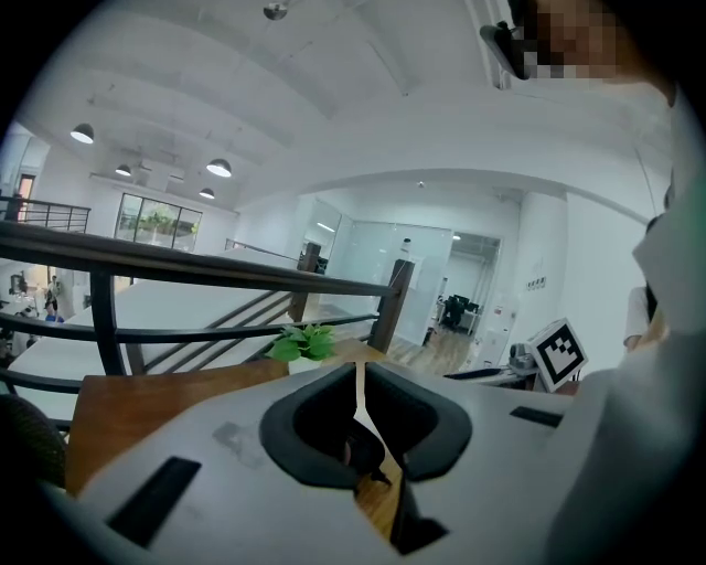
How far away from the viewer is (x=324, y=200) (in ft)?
11.032

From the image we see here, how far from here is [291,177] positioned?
2.609m

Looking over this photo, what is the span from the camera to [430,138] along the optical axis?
4.049 ft

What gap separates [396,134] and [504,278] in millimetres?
2647

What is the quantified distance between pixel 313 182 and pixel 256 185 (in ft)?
9.168

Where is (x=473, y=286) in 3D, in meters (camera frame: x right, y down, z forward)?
(3.610, 0.146, 4.536)

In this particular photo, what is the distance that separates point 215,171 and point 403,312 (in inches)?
176.09

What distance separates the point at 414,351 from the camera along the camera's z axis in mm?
2646

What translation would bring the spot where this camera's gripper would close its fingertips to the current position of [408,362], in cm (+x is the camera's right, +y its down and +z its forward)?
(75.0, 112.7, 212.6)

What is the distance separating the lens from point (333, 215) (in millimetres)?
4015

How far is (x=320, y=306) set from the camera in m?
3.793

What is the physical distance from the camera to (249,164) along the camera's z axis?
3520 mm

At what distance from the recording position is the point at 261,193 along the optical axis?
3345mm

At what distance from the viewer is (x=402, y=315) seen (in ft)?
10.648

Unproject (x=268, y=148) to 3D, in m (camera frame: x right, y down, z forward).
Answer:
(-2.031, -3.083, 2.983)

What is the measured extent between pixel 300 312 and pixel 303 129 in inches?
134.24

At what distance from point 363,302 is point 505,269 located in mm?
2698

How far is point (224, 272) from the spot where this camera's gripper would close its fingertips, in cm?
46.4

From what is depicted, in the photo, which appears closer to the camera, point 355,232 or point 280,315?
point 280,315

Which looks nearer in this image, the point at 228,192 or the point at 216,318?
the point at 216,318

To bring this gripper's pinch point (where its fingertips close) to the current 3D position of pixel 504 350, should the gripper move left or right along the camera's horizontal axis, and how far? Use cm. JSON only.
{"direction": "right", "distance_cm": 175.5}

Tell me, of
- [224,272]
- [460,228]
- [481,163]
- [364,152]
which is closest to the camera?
[224,272]

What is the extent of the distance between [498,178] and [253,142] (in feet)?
14.758

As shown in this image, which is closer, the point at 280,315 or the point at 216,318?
the point at 216,318

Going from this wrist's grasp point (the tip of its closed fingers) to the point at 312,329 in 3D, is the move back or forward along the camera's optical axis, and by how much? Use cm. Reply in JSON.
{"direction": "forward", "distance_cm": 35.0}

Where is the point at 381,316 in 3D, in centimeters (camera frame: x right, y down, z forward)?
(18.6, 26.2, 124.1)

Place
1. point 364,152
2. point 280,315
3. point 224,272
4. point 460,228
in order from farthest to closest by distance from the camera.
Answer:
point 460,228 > point 280,315 > point 364,152 > point 224,272
